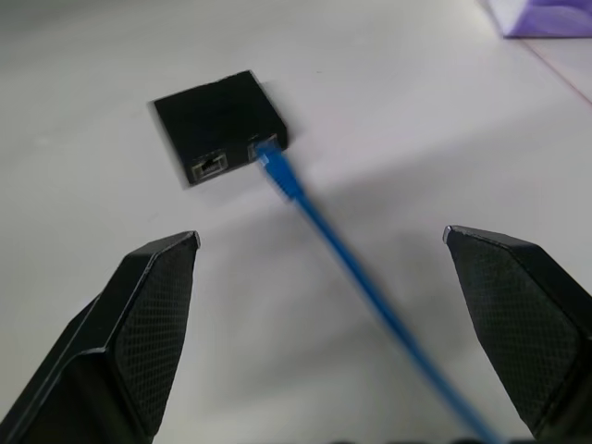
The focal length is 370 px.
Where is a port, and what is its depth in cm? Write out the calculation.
Location: (210, 166)
Edge pixels: (193, 175), (225, 158)
Apparent size = √((225 − 193)² + (175 − 158)²) = 36 px
True size ≈ 1.6 cm
Depth = focal length × true size ÷ apparent size = 370 × 1.6 ÷ 36 = 16.4 cm
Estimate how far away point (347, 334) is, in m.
0.13
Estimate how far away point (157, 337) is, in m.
0.07
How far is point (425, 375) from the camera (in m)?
0.13
